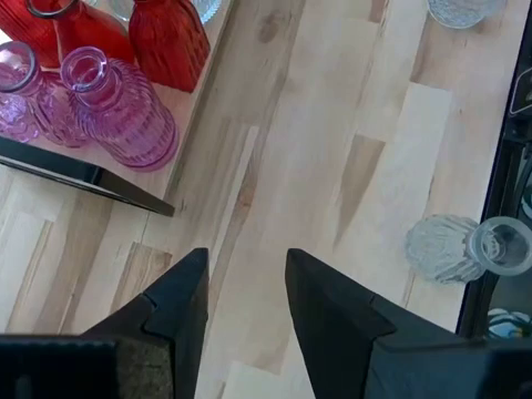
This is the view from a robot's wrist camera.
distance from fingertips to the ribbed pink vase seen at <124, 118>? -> 173mm
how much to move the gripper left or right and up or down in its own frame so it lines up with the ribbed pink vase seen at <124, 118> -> left by 76mm; up by 26mm
